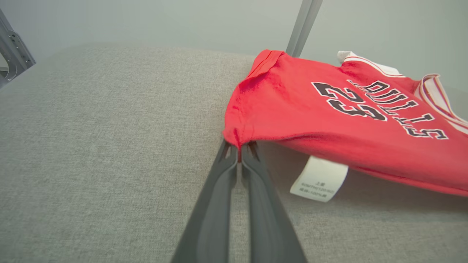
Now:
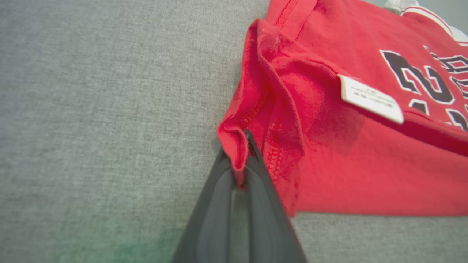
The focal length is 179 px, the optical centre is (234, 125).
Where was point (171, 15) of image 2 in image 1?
[197, 129]
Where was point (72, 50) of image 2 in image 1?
[138, 165]
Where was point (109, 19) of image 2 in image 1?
[158, 137]
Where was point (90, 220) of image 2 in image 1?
out of view
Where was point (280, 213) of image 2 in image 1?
on the gripper
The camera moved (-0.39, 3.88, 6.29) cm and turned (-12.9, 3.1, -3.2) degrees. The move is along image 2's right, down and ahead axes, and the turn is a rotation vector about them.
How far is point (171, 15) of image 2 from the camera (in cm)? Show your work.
Match in image 1: (197, 129)
Lens distortion: small
Corrected for the turn = (197, 129) rotated by (12.9, -3.1, 3.2) degrees = (187, 86)
Disparity in y = 86 − 15 = 71 px
Pixels from centre = 86 − 125 = -39 px
Depth = (focal length × move down − pixels from centre × move ahead) ÷ disparity = (179 × 3.88 − (-39) × 6.29) ÷ 71 = (694.52 − (-245.31)) ÷ 71 = 939.83 ÷ 71 = 13.2 cm
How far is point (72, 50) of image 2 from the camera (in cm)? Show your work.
Match in image 1: (138, 165)
Lens distortion: too large to triangulate
Depth by eye ≈ 10.0 cm
